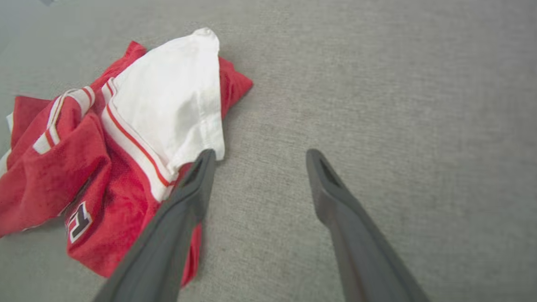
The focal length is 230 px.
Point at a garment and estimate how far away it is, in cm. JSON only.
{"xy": [106, 142], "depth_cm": 18.8}
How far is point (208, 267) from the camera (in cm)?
15.8
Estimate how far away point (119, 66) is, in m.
0.245
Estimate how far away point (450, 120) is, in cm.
15.4
